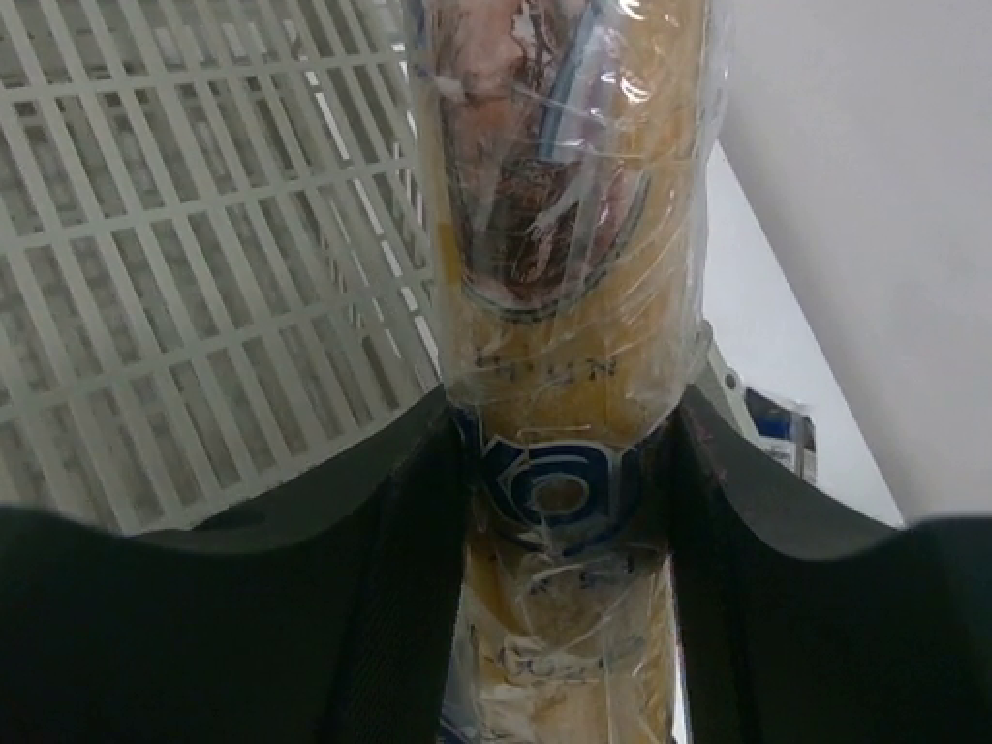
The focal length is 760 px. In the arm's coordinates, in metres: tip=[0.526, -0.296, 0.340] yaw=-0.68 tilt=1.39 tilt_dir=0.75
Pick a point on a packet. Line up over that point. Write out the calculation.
Packet: pixel (562, 186)
Where the gripper would land: (364, 469)
Error right in the image ≈ -0.034 m, after correcting for the viewing angle (in raw pixels, the point is right of the landing spot)
Error up in the image ≈ 0.006 m
Image right, in the arm's axes = (cos(yaw), sin(yaw)) = (cos(-0.68), sin(-0.68)) = (0.778, -0.629)
Image up, in the arm's axes = (-sin(yaw), cos(yaw)) = (0.629, 0.778)
Move = error right * image right + error up * image up = -0.034 * (0.778, -0.629) + 0.006 * (0.629, 0.778) = (-0.023, 0.026) m
Target = tip + move = (0.526, -0.296) + (-0.023, 0.026) = (0.503, -0.270) m
Length of the move = sqrt((-0.023)^2 + 0.026^2) = 0.035 m
Lined up before moving (within 0.02 m)? 0.035 >= 0.02, so no
